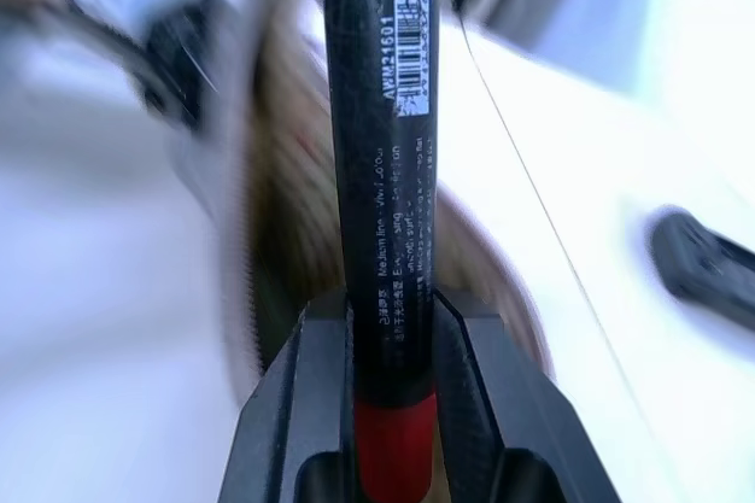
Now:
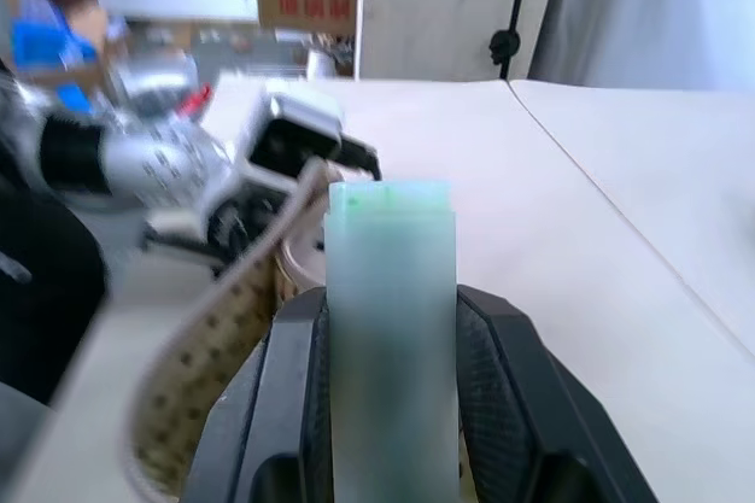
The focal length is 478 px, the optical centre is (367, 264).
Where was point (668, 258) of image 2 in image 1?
[569, 250]
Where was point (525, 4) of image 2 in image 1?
out of view
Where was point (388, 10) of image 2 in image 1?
out of view
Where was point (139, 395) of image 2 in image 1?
moved
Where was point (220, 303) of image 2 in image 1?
moved
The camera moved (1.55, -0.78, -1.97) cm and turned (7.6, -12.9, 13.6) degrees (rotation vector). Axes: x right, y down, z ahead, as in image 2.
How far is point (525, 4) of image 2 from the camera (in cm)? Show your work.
In image 1: out of view, so can't triangulate
Depth ≈ 101.9 cm
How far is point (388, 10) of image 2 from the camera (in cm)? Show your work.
In image 1: out of view, so can't triangulate
Depth ≈ 98.1 cm
